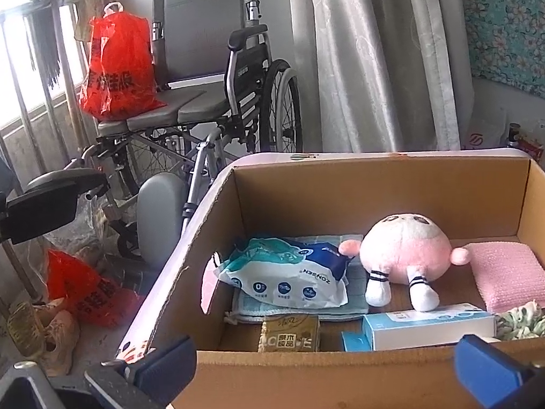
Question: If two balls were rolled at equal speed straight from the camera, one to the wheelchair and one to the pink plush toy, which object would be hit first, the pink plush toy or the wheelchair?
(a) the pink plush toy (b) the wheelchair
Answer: a

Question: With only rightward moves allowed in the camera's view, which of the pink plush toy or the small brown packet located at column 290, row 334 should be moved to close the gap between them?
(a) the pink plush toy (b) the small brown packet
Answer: b

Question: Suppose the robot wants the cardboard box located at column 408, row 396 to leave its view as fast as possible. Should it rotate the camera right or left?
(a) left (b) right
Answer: a

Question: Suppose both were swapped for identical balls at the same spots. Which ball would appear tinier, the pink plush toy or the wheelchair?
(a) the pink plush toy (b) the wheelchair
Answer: b

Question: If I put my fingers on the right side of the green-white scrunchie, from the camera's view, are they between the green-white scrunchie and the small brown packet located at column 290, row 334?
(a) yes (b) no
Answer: b

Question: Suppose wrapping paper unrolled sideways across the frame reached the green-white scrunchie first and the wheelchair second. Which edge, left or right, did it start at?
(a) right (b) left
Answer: a

